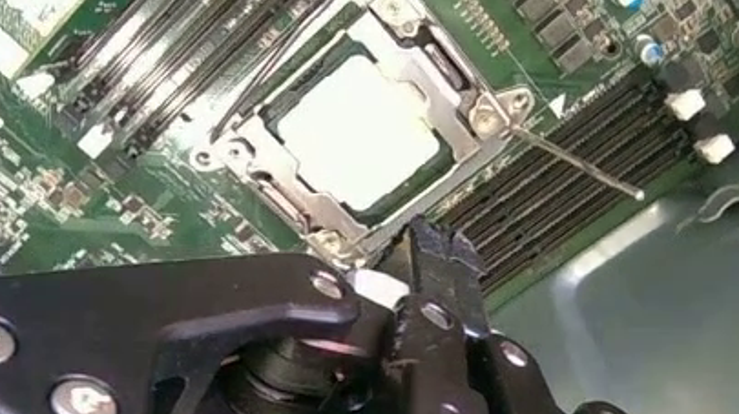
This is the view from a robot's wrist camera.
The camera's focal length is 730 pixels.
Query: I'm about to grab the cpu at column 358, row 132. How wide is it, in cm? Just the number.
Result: 5
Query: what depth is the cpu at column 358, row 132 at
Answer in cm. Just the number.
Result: 24
